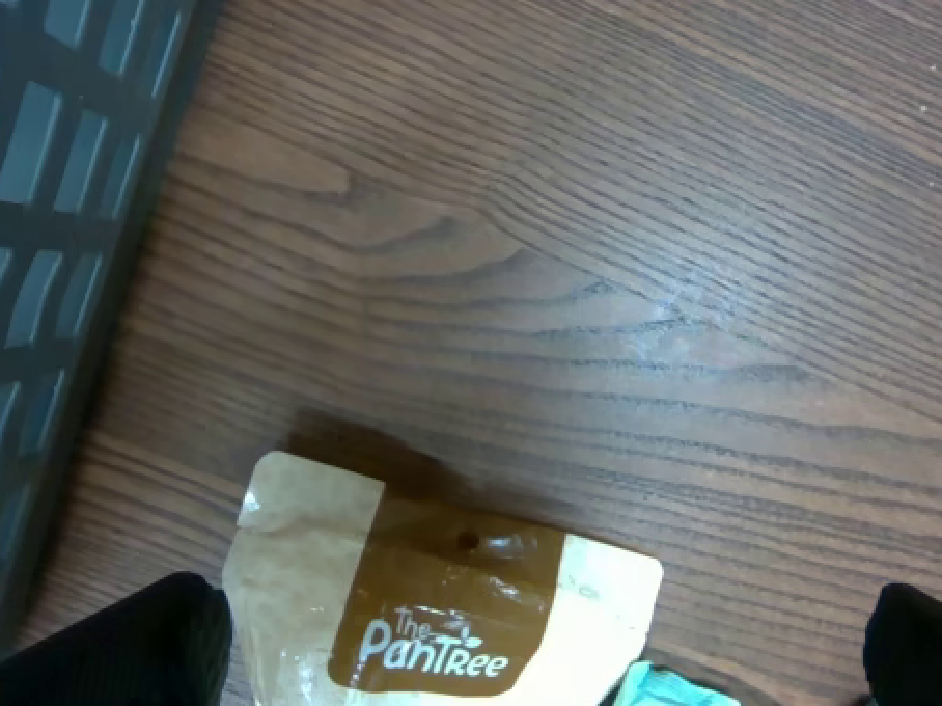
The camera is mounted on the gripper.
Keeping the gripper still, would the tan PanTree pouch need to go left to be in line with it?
no
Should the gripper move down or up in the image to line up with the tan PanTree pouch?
down
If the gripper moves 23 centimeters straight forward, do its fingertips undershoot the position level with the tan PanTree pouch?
no
